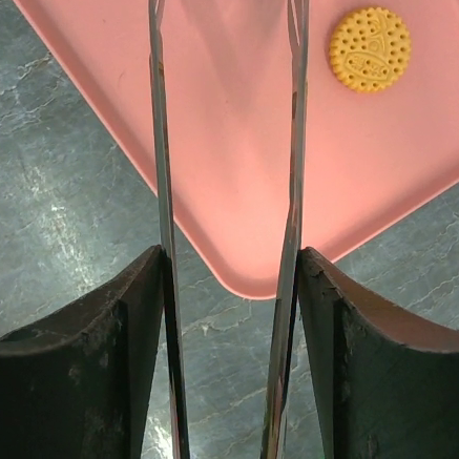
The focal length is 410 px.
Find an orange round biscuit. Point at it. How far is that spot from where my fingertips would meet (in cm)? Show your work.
Where the fingertips would meet: at (230, 257), depth ≈ 14.9 cm
Orange round biscuit: at (370, 44), depth ≈ 23.5 cm
Forward = object depth − fingertip depth = 23.5 − 14.9 = 8.6 cm
Right of the fingertips ≈ 7.9 cm
Down from the fingertips ≈ -11.2 cm
Straight-line distance = √(forward² + right² + down²) = √(8.6² + 7.9² + (-11.2)²) = 16.2 cm
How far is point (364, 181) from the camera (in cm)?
26.6
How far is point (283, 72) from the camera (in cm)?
24.3
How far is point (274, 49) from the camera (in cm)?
23.9
